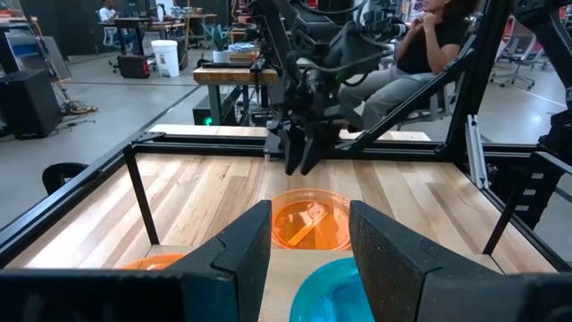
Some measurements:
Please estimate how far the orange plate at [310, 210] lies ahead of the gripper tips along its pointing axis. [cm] 32.9 centimetres
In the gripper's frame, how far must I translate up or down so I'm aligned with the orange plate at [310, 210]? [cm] down by 18.1 centimetres
